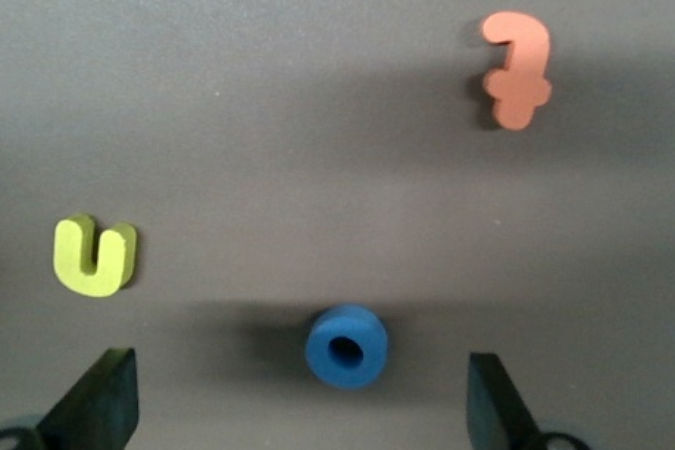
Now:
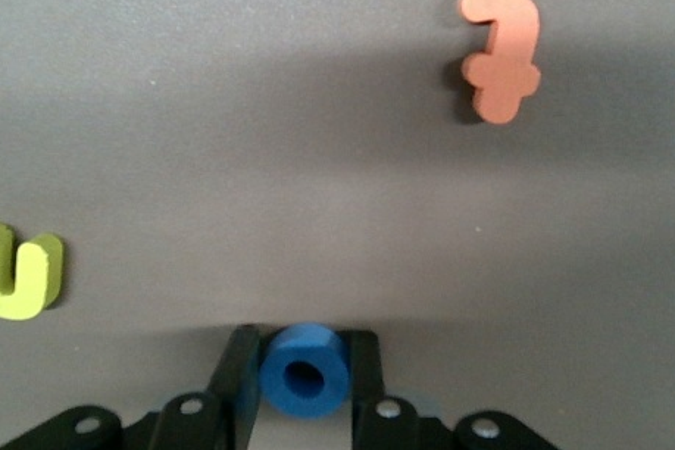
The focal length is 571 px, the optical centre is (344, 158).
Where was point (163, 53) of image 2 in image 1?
[227, 69]
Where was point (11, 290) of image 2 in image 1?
[93, 271]
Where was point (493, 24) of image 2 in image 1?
[510, 44]
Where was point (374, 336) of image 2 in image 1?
[405, 315]
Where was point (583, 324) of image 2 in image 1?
[591, 307]
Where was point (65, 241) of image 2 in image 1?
[139, 230]
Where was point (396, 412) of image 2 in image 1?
on the gripper
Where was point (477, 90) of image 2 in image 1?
[496, 101]
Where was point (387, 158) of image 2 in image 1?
[418, 159]
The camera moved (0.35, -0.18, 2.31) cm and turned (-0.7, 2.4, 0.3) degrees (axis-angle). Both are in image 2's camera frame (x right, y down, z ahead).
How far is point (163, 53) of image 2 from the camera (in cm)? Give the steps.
In image 1: (227, 69)
Lens distortion: small
Corrected for the turn = (227, 69) rotated by (0.7, -2.4, -0.3) degrees = (201, 62)
Parallax in x = 201 - 163 = 38 px
Pixels from centre = 201 - 344 = -143 px
Depth = (focal length * move right - pixels from centre * move ahead) / parallax = (571 * 0.35 - (-143) * 2.31) / 38 = (199.85 - (-330.33)) / 38 = 530.18 / 38 = 14.0 cm
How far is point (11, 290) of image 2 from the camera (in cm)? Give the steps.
In image 1: (93, 271)
Lens distortion: small
Corrected for the turn = (93, 271) rotated by (0.7, -2.4, -0.3) degrees = (65, 267)
Parallax in x = 65 - 11 = 54 px
Pixels from centre = 65 - 344 = -279 px
Depth = (focal length * move right - pixels from centre * move ahead) / parallax = (571 * 0.35 - (-279) * 2.31) / 54 = (199.85 - (-644.49)) / 54 = 844.34 / 54 = 15.6 cm
